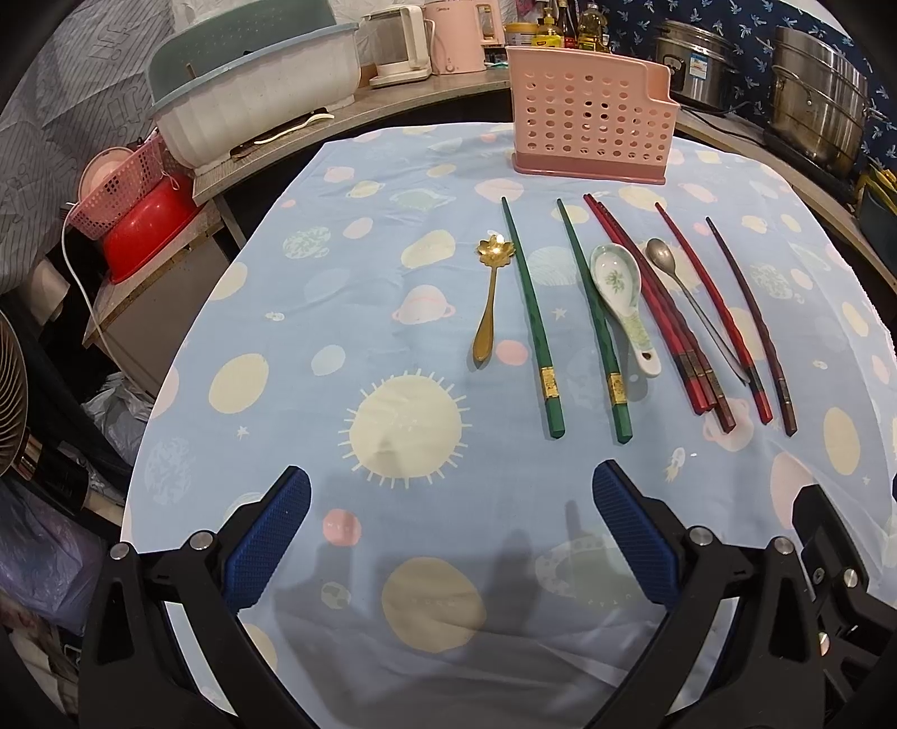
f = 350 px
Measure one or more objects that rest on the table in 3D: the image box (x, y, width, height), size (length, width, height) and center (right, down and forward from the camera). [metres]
1. white ceramic spoon: [590, 244, 71, 133]; [0.112, 0.036, 0.020]; [0.119, -0.036, 0.196] m

